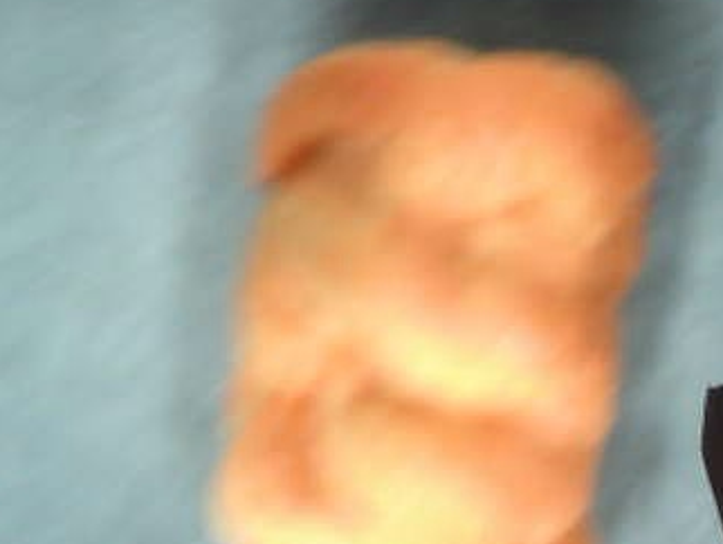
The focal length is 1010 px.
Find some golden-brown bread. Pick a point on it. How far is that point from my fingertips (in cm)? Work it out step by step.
Where the fingertips would meet: pixel (342, 422), depth: about 12.3 cm
Golden-brown bread: pixel (429, 363), depth: about 12.3 cm
Forward = object depth - fingertip depth = 12.3 - 12.3 = 0.0 cm
Right of the fingertips: about 1.1 cm
Down from the fingertips: about -0.7 cm
Straight-line distance = sqrt(forward^2 + right^2 + down^2) = sqrt(0.0^2 + 1.1^2 + (-0.7)^2) = 1.3 cm
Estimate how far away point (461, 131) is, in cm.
12.3
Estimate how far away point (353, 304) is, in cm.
12.6
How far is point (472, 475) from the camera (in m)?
0.123
